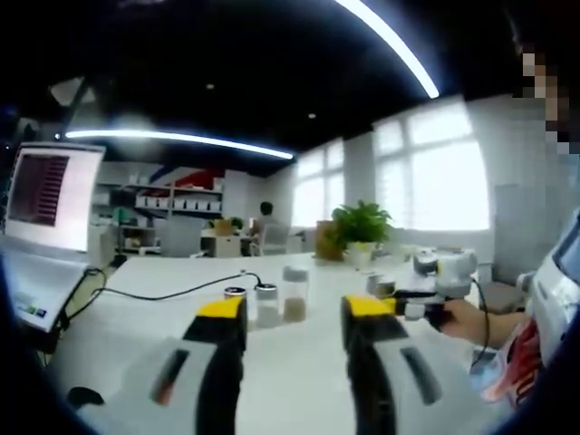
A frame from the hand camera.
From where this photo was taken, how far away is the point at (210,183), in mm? 4948 millimetres
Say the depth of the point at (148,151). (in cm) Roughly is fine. 377 centimetres
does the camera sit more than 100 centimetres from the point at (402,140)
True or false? True
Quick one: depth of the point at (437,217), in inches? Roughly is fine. 74 inches
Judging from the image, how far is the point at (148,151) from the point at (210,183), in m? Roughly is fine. 2.15 metres
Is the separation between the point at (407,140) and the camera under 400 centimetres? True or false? True
